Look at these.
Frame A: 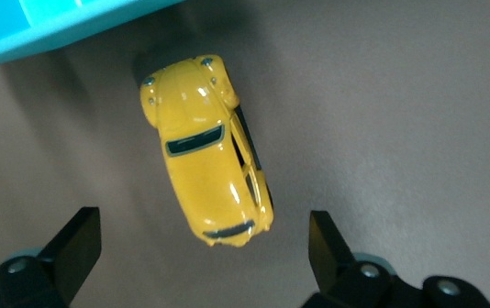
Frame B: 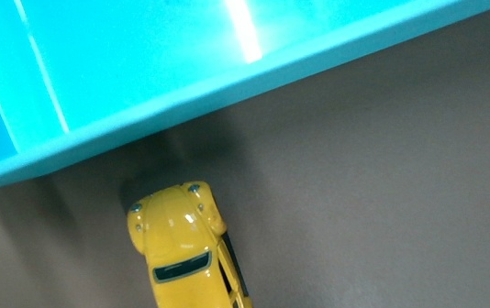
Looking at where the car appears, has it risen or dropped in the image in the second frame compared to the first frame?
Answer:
dropped
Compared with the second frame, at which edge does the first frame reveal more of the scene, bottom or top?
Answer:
bottom
